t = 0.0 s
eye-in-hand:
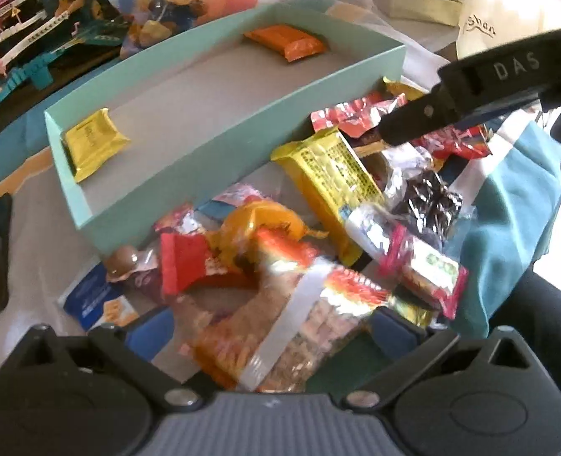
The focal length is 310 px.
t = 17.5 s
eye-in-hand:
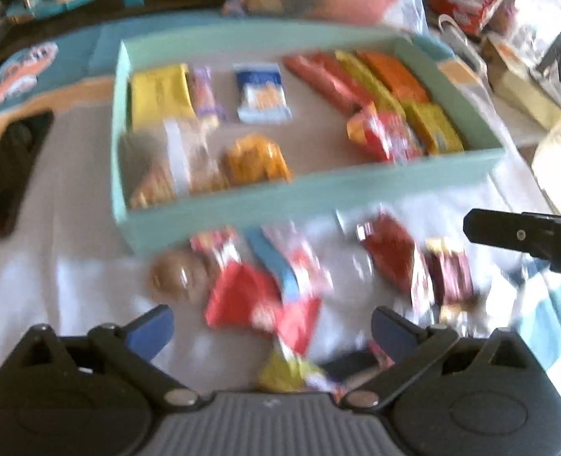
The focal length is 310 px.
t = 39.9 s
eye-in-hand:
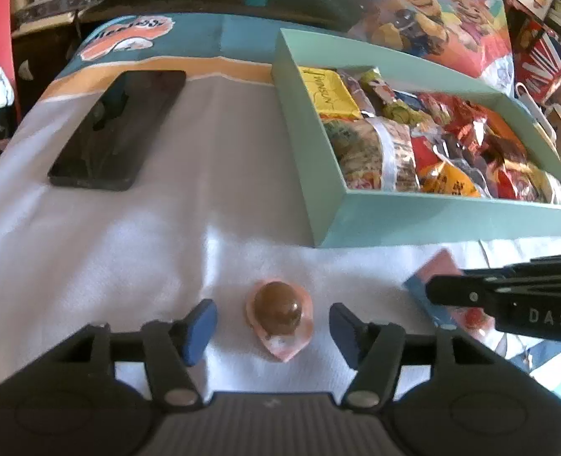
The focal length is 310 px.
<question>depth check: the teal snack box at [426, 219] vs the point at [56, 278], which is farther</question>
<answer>My answer is the teal snack box at [426, 219].</answer>
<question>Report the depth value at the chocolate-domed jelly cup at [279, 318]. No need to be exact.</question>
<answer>About 6 inches from the camera.</answer>
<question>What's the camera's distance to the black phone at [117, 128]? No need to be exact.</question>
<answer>It's roughly 9 inches from the lens.</answer>
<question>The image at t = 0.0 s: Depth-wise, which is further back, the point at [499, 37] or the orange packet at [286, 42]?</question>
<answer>The point at [499, 37], by depth.</answer>
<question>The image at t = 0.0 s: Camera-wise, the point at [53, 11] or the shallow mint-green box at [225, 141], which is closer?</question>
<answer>Going with the shallow mint-green box at [225, 141].</answer>
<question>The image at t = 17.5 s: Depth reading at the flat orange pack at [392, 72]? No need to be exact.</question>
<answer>About 14 inches from the camera.</answer>
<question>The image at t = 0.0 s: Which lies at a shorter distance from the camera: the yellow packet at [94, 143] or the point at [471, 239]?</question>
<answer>The point at [471, 239].</answer>
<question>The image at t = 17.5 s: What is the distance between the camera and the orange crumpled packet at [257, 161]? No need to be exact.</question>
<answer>Looks like 8 inches.</answer>
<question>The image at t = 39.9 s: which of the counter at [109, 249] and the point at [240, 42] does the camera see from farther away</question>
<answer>The point at [240, 42] is further away.</answer>
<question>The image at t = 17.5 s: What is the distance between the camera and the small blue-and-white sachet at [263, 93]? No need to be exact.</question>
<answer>It's 12 inches away.</answer>
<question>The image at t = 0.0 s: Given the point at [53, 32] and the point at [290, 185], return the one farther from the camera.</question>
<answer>My answer is the point at [53, 32].</answer>
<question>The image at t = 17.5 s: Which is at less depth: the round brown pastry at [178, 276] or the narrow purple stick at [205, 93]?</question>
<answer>The round brown pastry is closer.</answer>
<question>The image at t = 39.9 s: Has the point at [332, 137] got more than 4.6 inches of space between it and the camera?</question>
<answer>yes</answer>
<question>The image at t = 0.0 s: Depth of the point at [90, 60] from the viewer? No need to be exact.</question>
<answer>I'd say 18 inches.</answer>
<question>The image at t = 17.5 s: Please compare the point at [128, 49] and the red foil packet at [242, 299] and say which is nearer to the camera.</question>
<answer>It's the red foil packet at [242, 299].</answer>
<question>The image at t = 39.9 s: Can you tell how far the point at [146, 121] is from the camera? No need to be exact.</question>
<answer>Depth: 9 inches.</answer>
